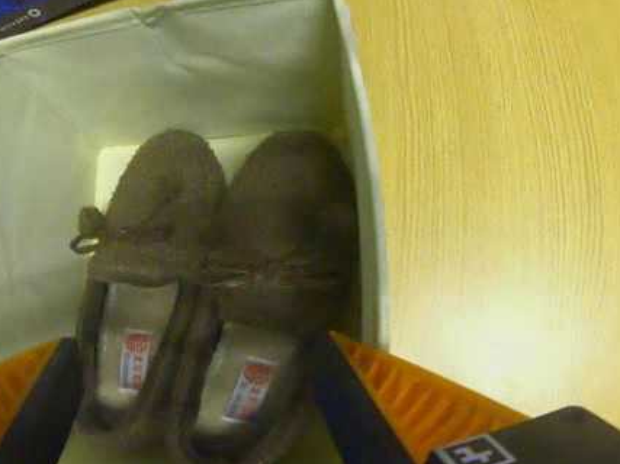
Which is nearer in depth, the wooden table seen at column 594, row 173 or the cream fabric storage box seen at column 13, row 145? The cream fabric storage box.
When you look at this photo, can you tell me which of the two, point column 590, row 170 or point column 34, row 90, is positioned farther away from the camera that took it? Point column 590, row 170.
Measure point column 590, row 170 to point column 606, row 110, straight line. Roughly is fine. About 6 cm.
